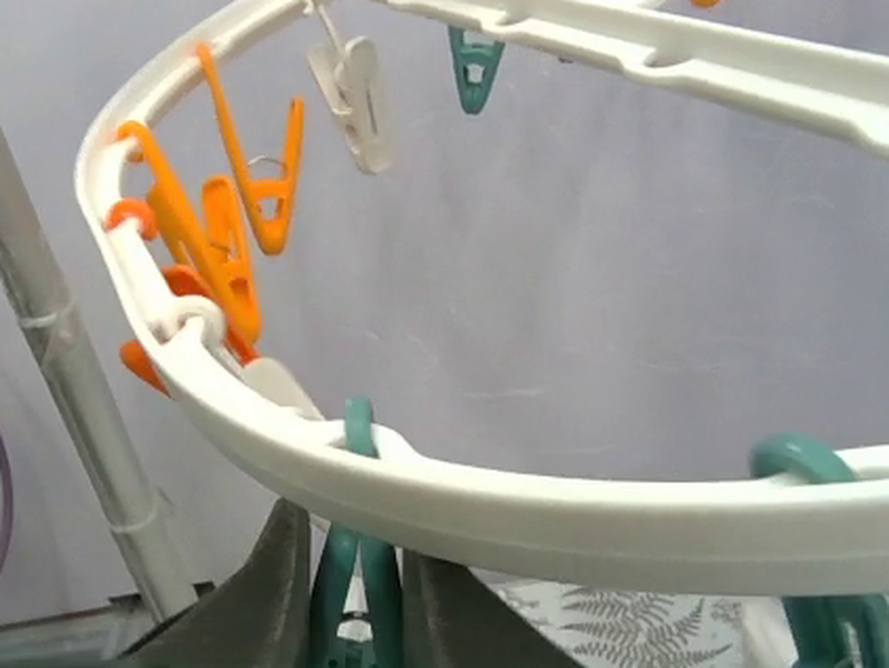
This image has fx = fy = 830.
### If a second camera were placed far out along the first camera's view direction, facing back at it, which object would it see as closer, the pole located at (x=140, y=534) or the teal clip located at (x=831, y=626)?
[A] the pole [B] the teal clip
[A]

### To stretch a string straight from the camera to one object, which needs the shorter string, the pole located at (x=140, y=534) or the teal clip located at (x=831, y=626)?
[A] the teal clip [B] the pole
[A]

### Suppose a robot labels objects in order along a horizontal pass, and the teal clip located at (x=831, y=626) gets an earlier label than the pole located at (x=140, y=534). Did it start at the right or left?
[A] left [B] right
[B]

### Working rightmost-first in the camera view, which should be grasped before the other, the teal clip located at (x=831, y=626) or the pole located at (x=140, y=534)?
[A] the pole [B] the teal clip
[B]

